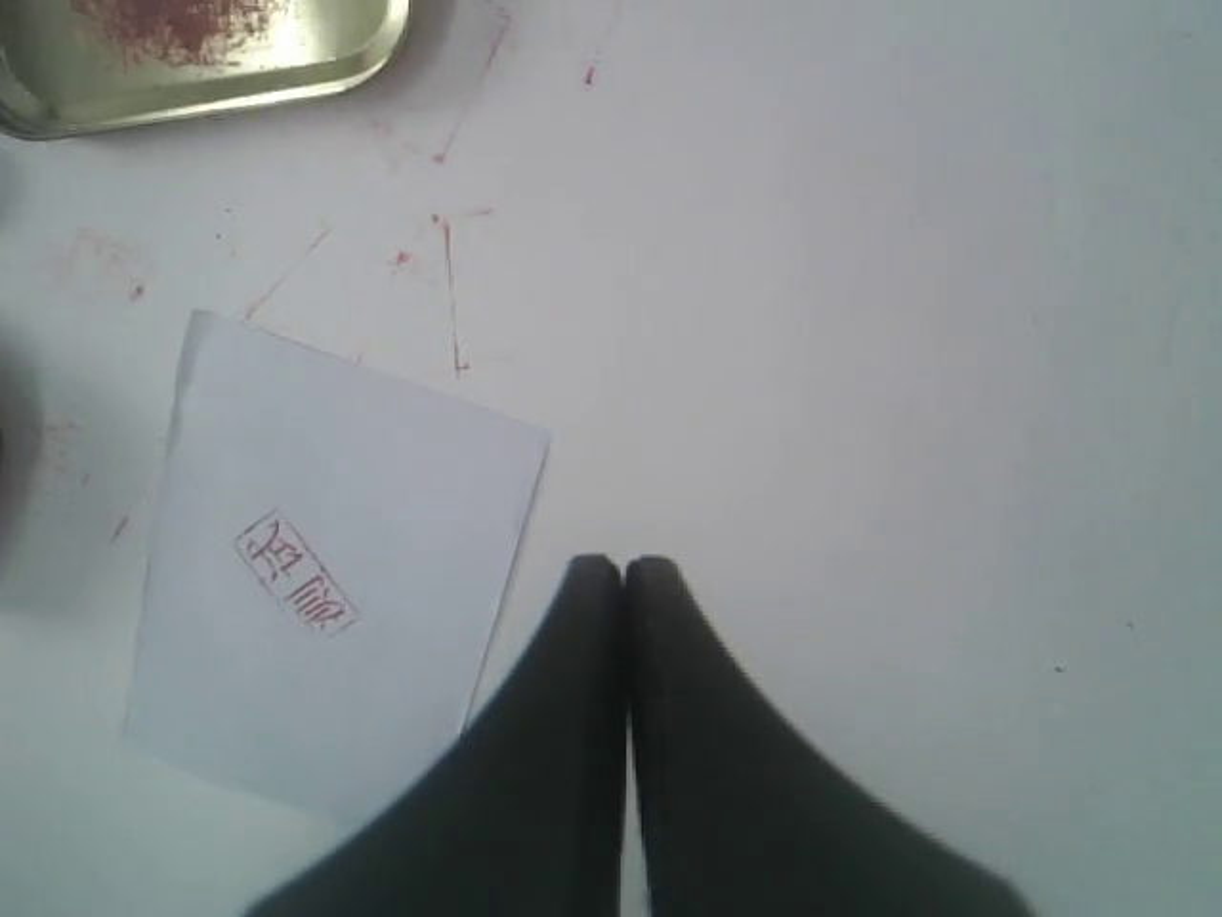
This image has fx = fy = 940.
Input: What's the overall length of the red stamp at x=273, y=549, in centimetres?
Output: 3.9 cm
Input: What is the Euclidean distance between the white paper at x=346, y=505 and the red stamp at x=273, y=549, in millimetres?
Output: 27 mm
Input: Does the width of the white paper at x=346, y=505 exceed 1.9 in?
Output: yes
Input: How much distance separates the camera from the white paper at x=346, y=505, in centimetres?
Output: 26.3 cm
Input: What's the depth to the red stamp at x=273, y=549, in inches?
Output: 10.6 in
